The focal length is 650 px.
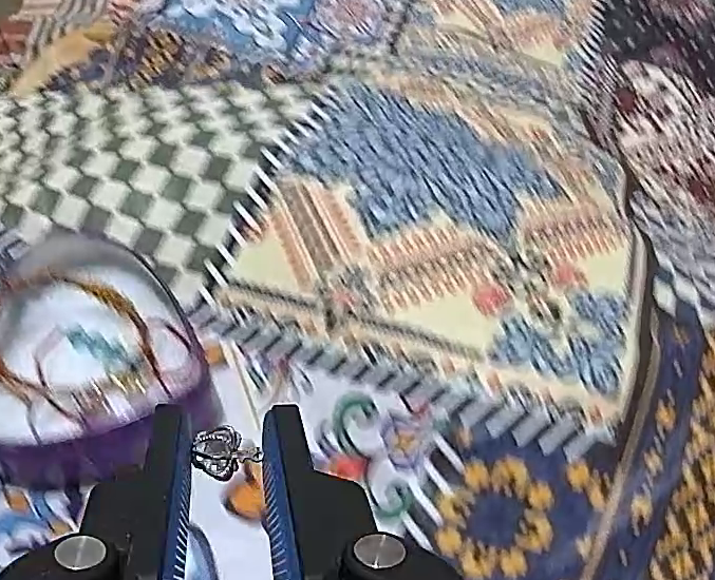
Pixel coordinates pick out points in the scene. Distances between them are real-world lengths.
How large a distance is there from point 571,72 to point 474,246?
337 mm

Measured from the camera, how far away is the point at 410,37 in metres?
0.53

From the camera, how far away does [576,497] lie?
0.21 meters

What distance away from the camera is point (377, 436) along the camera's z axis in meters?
0.23

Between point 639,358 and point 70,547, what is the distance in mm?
211

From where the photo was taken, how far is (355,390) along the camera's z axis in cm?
24.0

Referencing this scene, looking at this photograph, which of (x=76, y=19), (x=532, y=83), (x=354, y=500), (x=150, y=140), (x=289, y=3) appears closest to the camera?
(x=354, y=500)

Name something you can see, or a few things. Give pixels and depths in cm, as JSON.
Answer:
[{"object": "tin", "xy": [68, 451], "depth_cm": 20.0}, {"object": "small silver earring", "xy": [221, 451], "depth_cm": 23.0}]

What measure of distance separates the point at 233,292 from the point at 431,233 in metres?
0.09

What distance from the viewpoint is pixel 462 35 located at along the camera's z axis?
52.7 centimetres

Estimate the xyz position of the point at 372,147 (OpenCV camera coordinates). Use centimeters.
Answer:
(0.8, -6.7, 30.5)

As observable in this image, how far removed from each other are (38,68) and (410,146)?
43.6 cm

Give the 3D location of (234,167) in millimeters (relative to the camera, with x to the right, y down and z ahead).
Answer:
(-56, -57, 295)

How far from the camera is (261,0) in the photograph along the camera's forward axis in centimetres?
53.7

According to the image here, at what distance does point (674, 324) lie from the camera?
24.5 cm

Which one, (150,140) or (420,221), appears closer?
(420,221)

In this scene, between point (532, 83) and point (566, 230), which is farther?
point (532, 83)

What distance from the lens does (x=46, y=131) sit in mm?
357
